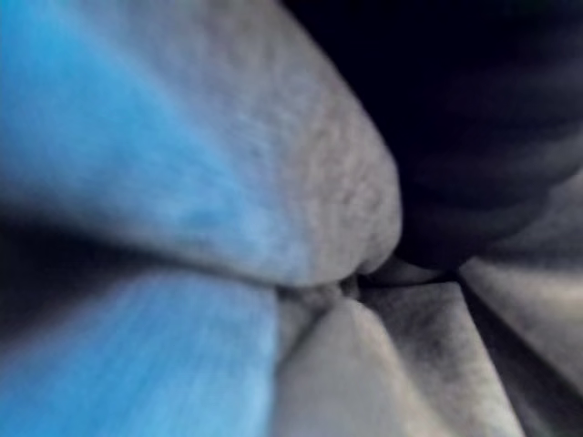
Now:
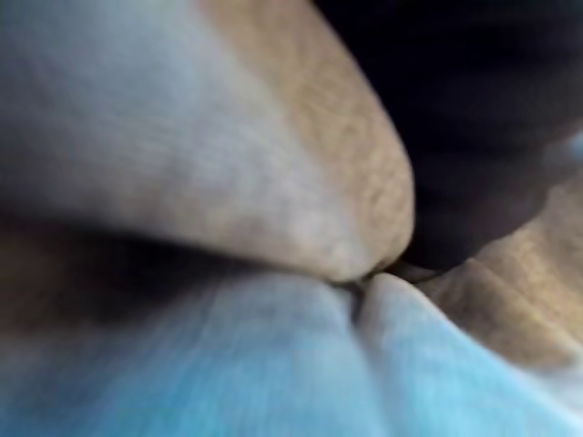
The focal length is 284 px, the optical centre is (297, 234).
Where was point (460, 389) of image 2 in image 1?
out of view
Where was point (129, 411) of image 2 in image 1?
out of view
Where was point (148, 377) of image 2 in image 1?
out of view
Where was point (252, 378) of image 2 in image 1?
out of view
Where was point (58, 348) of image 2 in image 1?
out of view
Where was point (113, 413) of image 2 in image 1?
out of view
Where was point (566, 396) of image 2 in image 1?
out of view
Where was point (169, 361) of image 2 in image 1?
out of view
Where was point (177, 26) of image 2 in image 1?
out of view
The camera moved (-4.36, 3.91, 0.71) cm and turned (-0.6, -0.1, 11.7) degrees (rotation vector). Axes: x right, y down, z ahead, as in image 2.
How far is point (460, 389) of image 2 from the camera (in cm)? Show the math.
Same point in image 1: out of view, so can't triangulate
Estimated depth: about 4.5 cm
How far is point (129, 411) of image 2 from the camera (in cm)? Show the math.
Same point in image 1: out of view, so can't triangulate
Estimated depth: about 3.5 cm
